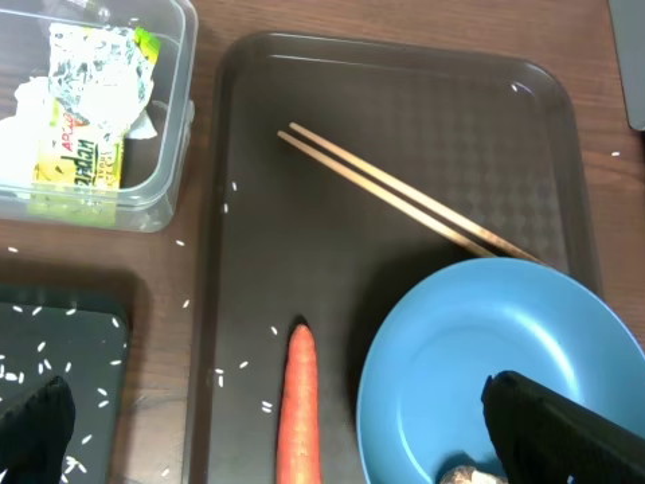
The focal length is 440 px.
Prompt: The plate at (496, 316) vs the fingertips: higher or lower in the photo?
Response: In the photo, the plate at (496, 316) appears higher than the fingertips.

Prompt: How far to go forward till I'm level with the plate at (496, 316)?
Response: The plate at (496, 316): 18.7 cm.

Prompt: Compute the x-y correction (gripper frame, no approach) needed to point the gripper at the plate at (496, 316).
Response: Shift 15.6 cm right and 11.3 cm down.

